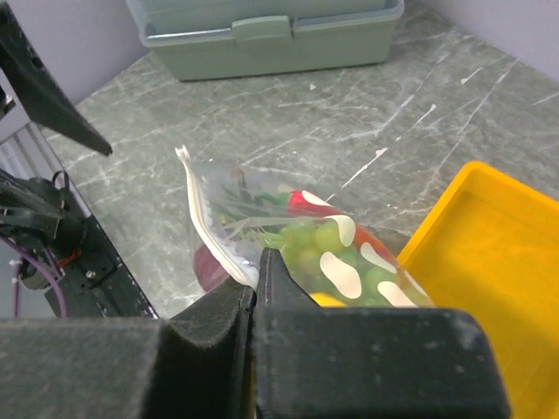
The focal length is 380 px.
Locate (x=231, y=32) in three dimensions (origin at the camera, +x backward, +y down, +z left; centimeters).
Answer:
(-59.7, -28.0, 7.7)

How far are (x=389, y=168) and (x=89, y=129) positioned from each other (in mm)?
432

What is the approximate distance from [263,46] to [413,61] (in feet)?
0.868

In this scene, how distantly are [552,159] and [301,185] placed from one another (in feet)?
1.213

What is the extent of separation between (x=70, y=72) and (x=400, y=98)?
2.030 feet

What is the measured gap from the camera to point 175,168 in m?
0.654

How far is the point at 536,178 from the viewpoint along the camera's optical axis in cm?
54.1

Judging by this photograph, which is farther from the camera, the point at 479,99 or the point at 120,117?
the point at 120,117

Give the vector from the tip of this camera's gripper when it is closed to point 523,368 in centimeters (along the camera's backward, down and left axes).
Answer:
(-30.2, 17.3, -29.9)

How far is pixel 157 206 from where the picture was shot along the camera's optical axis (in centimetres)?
63.0

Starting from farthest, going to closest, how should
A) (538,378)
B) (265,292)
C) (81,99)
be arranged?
1. (81,99)
2. (538,378)
3. (265,292)

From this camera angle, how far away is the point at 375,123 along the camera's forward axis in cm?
62.3

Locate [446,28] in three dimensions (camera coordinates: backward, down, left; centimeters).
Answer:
(-67.6, -32.7, -30.1)

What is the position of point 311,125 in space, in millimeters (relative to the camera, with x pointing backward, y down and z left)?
(-642, -143, -54)

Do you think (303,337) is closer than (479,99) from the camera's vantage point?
Yes

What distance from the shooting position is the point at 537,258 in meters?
0.497

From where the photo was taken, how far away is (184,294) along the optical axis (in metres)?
0.562

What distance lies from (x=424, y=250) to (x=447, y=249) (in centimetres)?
3.0

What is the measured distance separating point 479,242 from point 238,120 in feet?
1.412

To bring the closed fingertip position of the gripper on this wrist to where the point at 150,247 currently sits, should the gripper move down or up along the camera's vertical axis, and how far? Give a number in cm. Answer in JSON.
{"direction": "down", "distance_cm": 4.2}

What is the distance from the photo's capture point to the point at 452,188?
19.39 inches

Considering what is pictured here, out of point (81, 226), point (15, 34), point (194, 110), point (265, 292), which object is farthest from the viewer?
point (194, 110)

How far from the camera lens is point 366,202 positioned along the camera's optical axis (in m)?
0.570

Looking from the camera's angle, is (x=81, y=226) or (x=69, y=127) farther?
(x=81, y=226)

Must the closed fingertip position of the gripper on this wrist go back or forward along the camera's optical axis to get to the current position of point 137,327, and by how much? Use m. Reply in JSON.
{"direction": "back", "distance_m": 0.116}

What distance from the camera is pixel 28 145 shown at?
73.3cm

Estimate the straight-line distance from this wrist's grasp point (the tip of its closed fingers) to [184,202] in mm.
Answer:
498
